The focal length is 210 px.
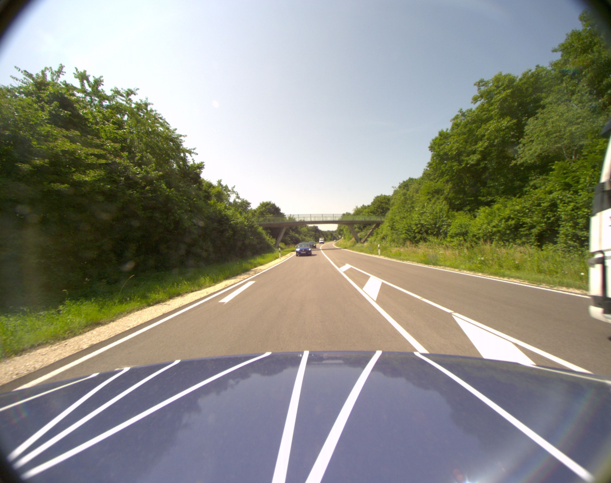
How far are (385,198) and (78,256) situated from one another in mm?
67929

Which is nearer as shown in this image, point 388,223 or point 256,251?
point 256,251

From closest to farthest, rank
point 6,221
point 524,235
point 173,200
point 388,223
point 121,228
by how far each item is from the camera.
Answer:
1. point 6,221
2. point 121,228
3. point 173,200
4. point 524,235
5. point 388,223

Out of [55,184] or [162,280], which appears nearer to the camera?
[55,184]

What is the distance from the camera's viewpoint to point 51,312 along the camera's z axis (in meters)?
5.52

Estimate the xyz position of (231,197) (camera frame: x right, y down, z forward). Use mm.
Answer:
(-14570, -8874, 41299)

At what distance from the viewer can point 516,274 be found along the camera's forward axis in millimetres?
8346

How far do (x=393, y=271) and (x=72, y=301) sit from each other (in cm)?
1242

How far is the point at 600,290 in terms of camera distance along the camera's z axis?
19.3 feet

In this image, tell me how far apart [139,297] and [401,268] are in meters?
11.5

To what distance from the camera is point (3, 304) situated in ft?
17.9

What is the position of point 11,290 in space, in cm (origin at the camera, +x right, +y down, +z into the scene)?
(-828, 131, 601)

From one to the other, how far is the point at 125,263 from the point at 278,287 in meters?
8.04

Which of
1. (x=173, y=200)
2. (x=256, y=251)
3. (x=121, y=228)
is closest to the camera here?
(x=121, y=228)

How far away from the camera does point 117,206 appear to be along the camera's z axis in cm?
831

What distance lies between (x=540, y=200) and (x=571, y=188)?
1.57m

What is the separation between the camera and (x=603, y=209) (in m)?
9.01

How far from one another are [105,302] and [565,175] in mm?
20808

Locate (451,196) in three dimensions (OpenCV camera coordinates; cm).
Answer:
(2056, -671, 3050)

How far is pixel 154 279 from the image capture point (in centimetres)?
962

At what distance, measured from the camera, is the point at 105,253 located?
29.7ft

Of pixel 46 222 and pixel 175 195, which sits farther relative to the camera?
pixel 175 195

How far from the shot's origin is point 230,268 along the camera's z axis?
41.4 ft
